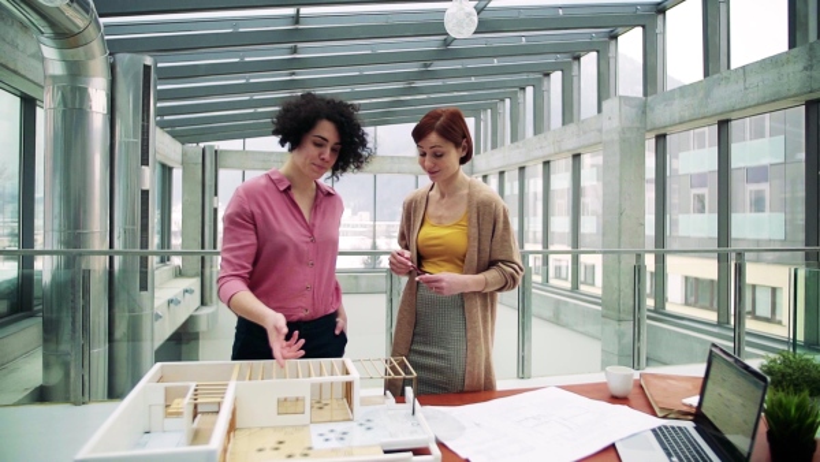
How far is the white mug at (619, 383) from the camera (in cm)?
166.6
